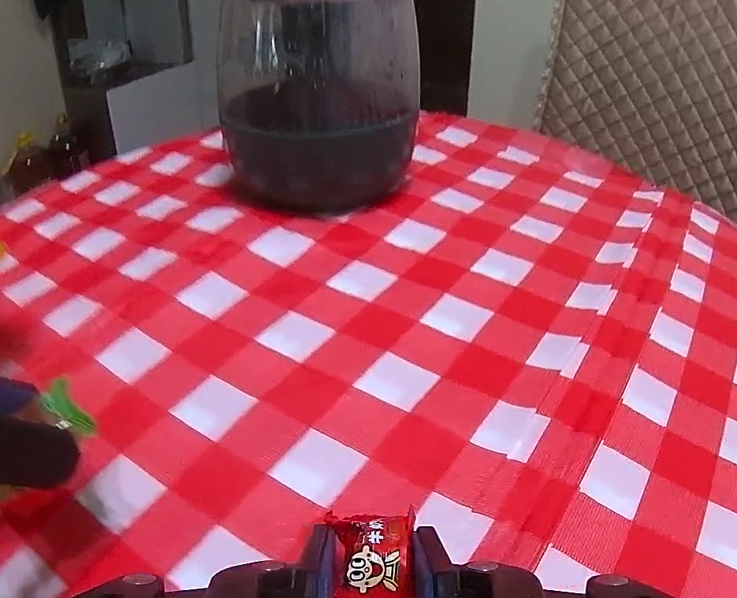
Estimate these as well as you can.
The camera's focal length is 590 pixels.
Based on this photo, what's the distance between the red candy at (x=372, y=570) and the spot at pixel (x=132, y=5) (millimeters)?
2486
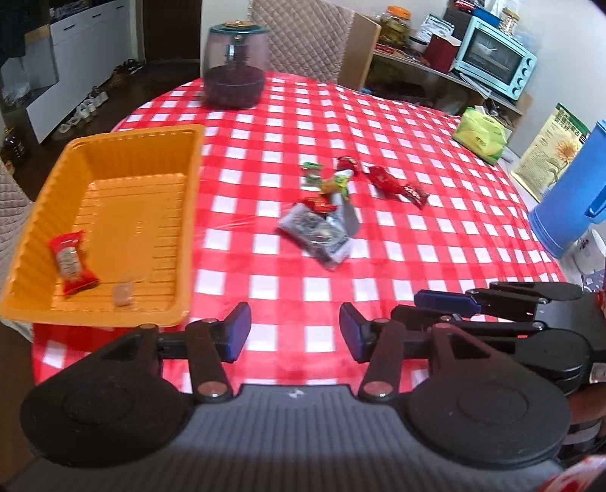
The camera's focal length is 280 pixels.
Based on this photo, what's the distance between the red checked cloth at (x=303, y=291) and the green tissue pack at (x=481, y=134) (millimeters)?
601
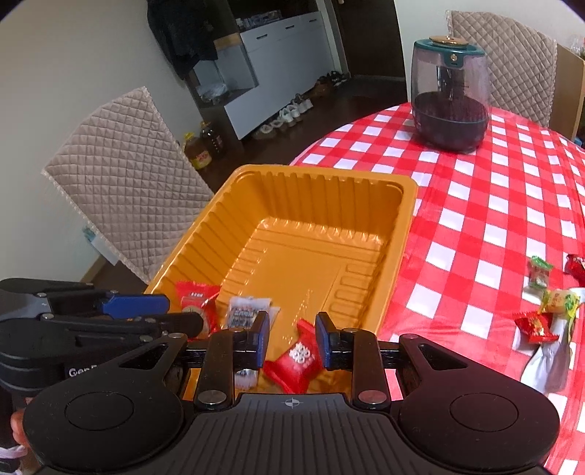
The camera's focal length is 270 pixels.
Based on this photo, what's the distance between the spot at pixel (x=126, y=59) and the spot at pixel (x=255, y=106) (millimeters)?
1130
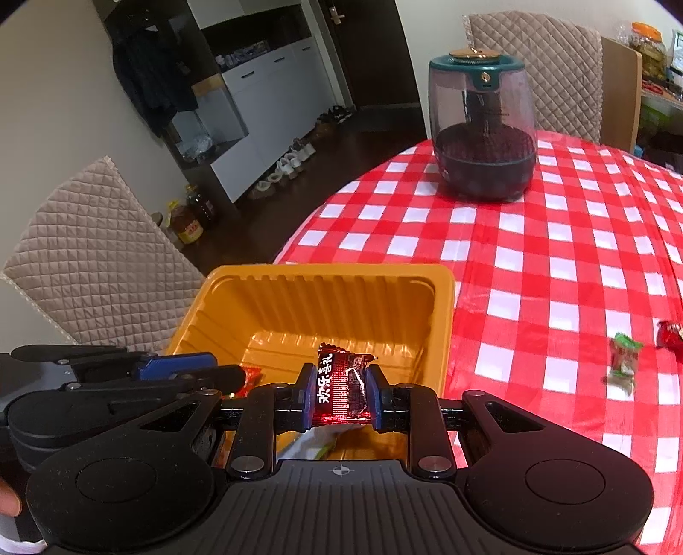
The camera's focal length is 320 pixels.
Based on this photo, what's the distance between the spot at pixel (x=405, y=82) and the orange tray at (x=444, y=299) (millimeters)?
2920
